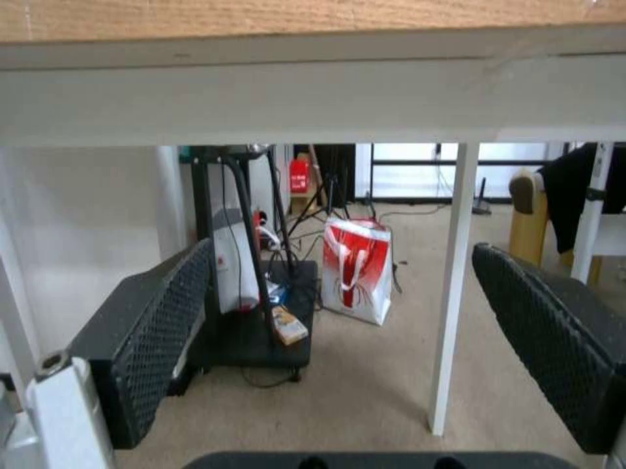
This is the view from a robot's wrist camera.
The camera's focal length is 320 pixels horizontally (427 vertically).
What depth would a depth sensor at the camera report for the red-and-white shopping bag at x=357, y=274?
a. 2.9 m
b. 1.3 m
=> b
Tell me if the red-and-white shopping bag at x=357, y=274 would slide into a 0.7 m opening without touching the sides.
a. No
b. Yes
=> b
